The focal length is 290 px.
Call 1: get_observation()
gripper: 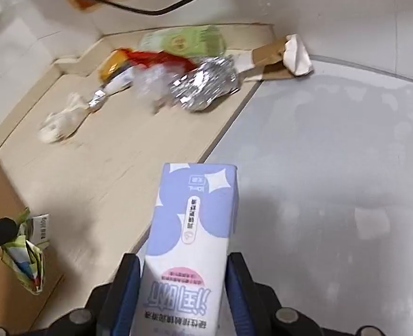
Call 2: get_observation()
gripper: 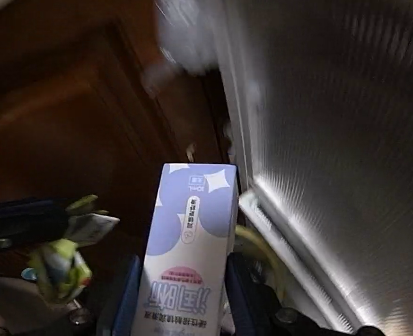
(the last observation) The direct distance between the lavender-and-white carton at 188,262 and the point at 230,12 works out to 14.6cm.
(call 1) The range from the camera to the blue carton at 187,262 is 10.3cm.
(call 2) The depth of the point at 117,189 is 33.9cm.
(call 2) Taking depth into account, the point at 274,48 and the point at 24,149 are 21.9cm apart.
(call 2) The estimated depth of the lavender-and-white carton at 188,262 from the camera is 10.3cm.
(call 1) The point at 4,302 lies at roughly 25.9cm from the camera.
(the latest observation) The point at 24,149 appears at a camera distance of 22.1cm.
